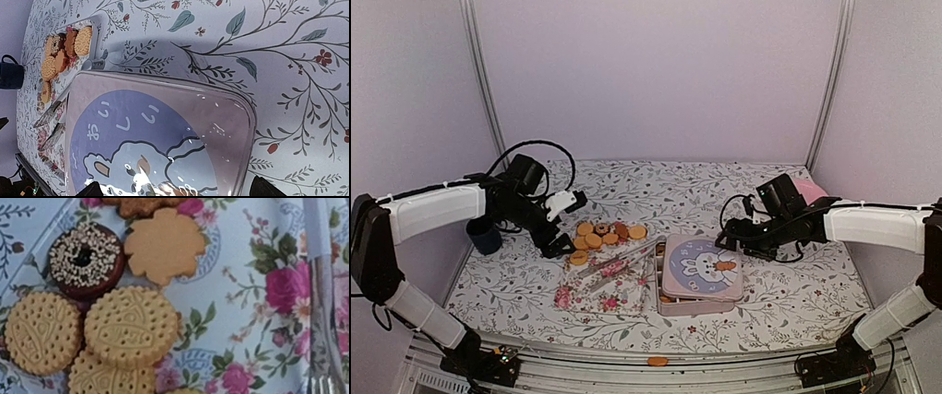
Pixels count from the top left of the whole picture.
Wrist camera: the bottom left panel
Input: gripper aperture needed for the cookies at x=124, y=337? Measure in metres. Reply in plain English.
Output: The real-world width of the cookies at x=124, y=337 is close to 0.047 meters.
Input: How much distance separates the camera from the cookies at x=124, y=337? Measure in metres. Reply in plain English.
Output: The estimated depth of the cookies at x=124, y=337 from the camera is 0.183 meters.
